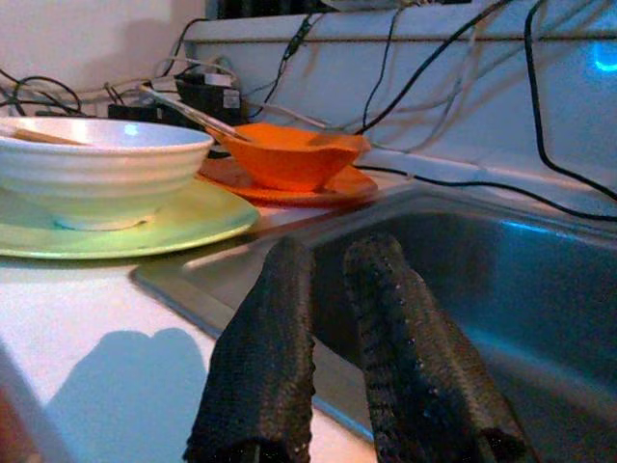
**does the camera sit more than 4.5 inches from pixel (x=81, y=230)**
Yes

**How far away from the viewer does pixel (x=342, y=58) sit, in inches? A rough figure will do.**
Approximately 24 inches

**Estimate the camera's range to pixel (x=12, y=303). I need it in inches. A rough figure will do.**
Approximately 7 inches

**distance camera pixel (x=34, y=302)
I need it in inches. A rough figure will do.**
Approximately 7 inches

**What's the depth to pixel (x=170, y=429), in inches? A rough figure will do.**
Approximately 5 inches

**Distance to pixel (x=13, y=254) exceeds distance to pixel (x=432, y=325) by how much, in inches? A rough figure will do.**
Approximately 5 inches

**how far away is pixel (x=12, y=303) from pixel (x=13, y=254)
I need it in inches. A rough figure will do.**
Approximately 1 inch

